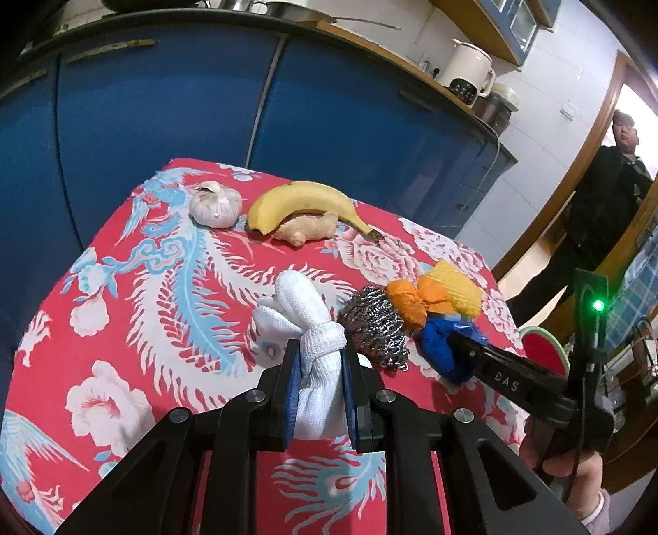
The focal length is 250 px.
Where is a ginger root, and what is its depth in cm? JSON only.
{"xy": [306, 228], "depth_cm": 25.3}
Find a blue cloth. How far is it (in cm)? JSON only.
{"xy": [444, 349], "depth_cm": 20.4}
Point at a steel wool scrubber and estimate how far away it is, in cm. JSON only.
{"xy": [372, 324], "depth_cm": 18.3}
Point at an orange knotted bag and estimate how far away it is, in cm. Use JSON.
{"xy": [415, 302], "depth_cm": 22.3}
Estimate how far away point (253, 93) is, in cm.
33.5
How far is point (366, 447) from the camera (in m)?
0.064
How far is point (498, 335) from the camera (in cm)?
27.9
